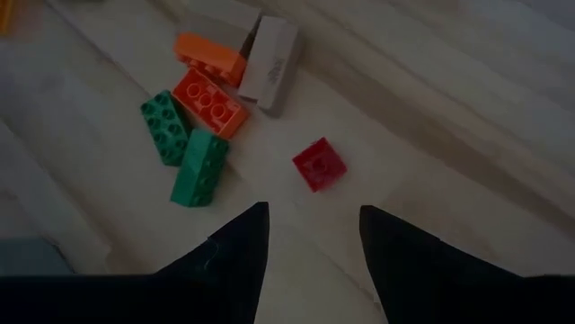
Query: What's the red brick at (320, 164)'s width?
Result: 3.2 centimeters.
